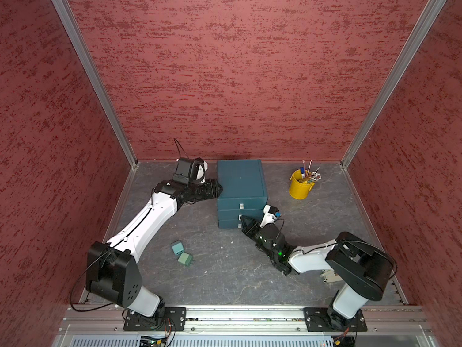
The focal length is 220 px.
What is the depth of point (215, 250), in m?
0.91
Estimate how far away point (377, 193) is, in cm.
100.9
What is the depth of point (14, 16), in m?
0.58
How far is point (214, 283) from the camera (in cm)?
83.3
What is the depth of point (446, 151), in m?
0.69
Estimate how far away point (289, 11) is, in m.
0.73
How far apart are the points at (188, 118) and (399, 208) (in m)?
0.97
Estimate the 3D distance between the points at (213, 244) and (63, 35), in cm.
92.3
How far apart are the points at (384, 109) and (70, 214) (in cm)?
131.9
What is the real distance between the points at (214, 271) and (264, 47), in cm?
86.6
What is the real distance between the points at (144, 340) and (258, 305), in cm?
39.9
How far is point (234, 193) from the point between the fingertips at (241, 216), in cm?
11.8
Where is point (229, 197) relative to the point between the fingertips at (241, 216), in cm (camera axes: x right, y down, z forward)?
-4.9, -8.3, -7.1
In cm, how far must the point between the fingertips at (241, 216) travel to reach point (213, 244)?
17.6
